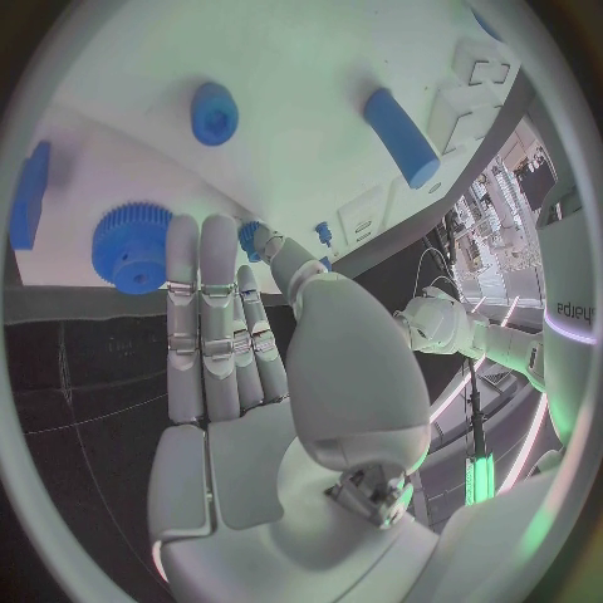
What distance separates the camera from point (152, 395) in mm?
496

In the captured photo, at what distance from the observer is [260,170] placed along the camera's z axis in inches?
2.88

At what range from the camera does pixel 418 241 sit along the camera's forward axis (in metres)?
0.627

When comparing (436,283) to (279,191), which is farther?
(436,283)

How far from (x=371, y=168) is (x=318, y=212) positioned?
0.058 meters

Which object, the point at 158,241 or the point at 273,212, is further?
the point at 273,212

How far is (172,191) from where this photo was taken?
67 mm

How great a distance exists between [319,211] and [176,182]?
0.397 ft

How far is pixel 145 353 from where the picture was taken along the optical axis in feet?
1.658

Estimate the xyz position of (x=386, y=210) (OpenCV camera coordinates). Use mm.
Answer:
(124, -100, 201)

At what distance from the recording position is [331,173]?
0.098 meters

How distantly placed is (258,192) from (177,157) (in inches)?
1.85

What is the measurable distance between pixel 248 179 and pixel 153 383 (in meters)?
0.779

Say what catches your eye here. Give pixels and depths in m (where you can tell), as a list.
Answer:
- small blue round knob (214, 112)
- blue cylinder (402, 137): 0.049 m
- blue gear (131, 246)

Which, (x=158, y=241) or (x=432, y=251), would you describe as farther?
(x=432, y=251)

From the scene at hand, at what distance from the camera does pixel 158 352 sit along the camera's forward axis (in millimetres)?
558

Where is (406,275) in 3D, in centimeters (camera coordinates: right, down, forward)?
(50.3, -9.3, 67.3)

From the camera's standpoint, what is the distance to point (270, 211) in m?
0.110
